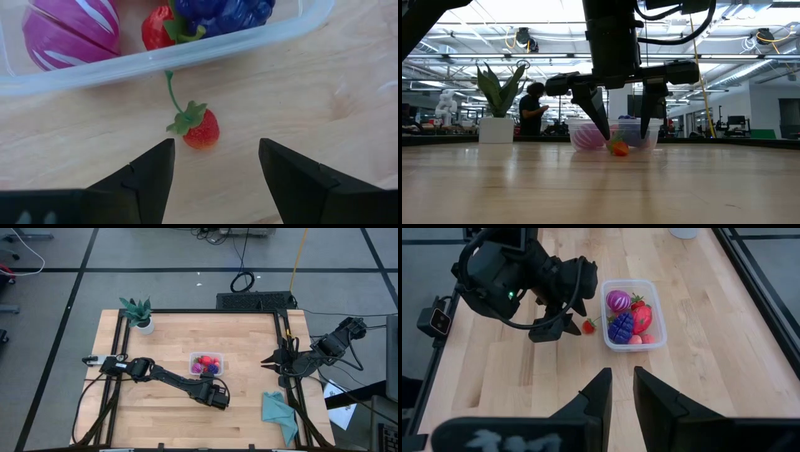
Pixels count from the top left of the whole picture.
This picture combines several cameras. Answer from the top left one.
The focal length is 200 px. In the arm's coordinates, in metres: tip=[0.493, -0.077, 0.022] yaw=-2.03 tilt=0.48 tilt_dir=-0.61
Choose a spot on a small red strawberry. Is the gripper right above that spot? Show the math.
Small red strawberry: at (200, 128)
Spot straight below the gripper: (213, 147)
Error right in the picture ≈ -0.009 m
Error up in the picture ≈ 0.012 m
Picture right, in the arm's axes = (cos(yaw), sin(yaw)) = (cos(-2.03), sin(-2.03)) = (-0.443, -0.896)
Picture up, in the arm's axes = (-sin(yaw), cos(yaw)) = (0.896, -0.443)
Move = error right * picture right + error up * picture up = -0.009 * (-0.443, -0.896) + 0.012 * (0.896, -0.443) = (0.015, 0.003) m
Target = tip + move = (0.493, -0.077) + (0.015, 0.003) = (0.508, -0.074) m
Length of the move = sqrt(0.015^2 + 0.003^2) = 0.015 m
Lined up (within 0.02 m)? 0.015 < 0.02, so yes
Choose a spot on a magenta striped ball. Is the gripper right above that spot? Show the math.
Magenta striped ball: at (72, 30)
Spot straight below the gripper: (213, 147)
Error right in the picture ≈ -0.073 m
Error up in the picture ≈ 0.057 m
Picture right, in the arm's axes = (cos(yaw), sin(yaw)) = (cos(-2.03), sin(-2.03)) = (-0.443, -0.896)
Picture up, in the arm's axes = (-sin(yaw), cos(yaw)) = (0.896, -0.443)
Move = error right * picture right + error up * picture up = -0.073 * (-0.443, -0.896) + 0.057 * (0.896, -0.443) = (0.083, 0.040) m
Target = tip + move = (0.493, -0.077) + (0.083, 0.040) = (0.576, -0.037) m
Length of the move = sqrt(0.083^2 + 0.040^2) = 0.092 m
Lined up (within 0.02 m)? 0.092 >= 0.02, so no
